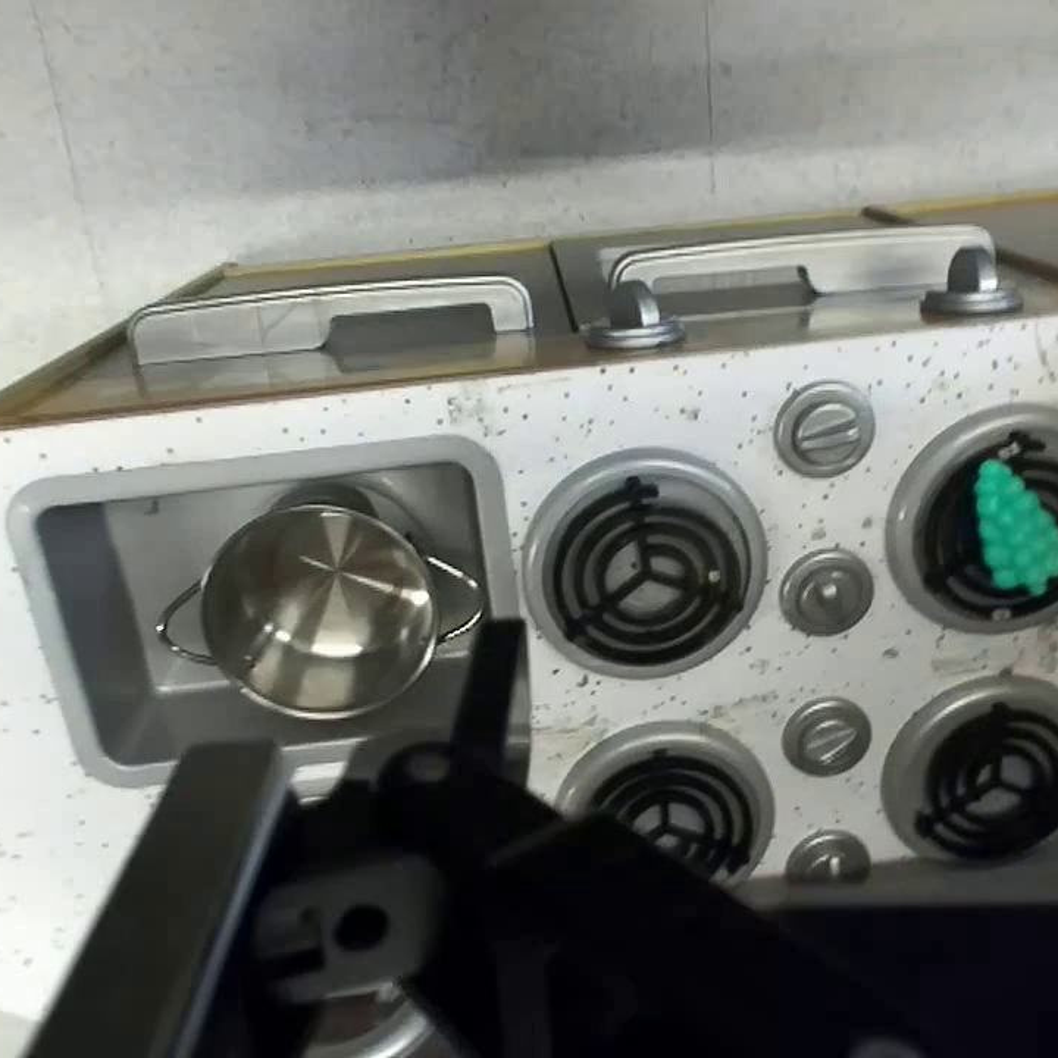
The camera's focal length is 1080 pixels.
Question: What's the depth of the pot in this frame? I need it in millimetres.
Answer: 599 mm

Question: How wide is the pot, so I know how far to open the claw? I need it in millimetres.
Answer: 128 mm

